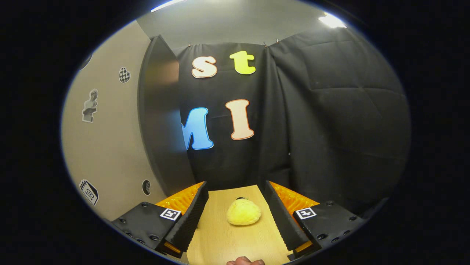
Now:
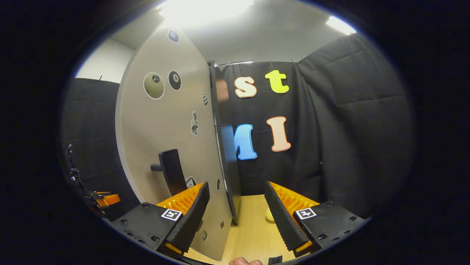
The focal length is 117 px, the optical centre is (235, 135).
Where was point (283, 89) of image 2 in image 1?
[249, 70]
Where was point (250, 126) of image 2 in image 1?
[205, 110]
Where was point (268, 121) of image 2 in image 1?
[227, 105]
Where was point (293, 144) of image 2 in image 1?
[257, 132]
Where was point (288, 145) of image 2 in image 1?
[251, 132]
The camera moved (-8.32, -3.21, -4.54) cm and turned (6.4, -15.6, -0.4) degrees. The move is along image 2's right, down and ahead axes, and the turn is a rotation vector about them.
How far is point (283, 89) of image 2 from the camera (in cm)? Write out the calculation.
Same point in image 1: (249, 70)
Lens distortion: too large to triangulate
Estimated depth ≈ 89.8 cm
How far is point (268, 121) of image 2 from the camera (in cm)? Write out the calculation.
Same point in image 1: (227, 105)
Lens distortion: small
With the camera's turn undone = (227, 105) rotated by (-6.4, 15.6, 0.4) degrees = (259, 118)
Disparity in x = 259 - 268 = -9 px, too small to triangulate
Estimated depth ≈ 91.5 cm
